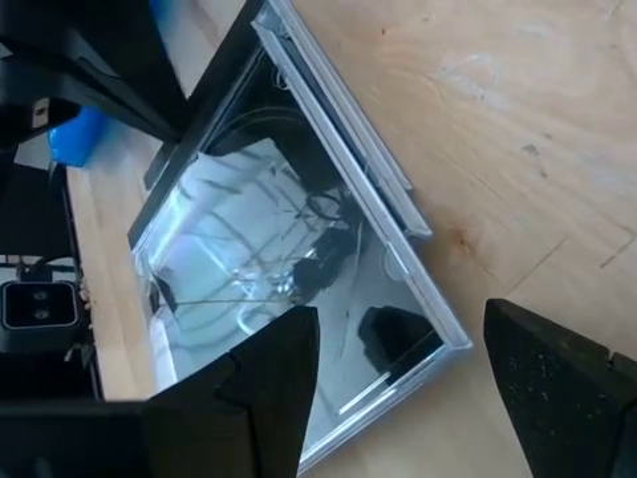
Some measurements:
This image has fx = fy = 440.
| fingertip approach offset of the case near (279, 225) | 5.9 centimetres |
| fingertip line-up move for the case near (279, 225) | left by 4.3 centimetres, up by 0.4 centimetres |
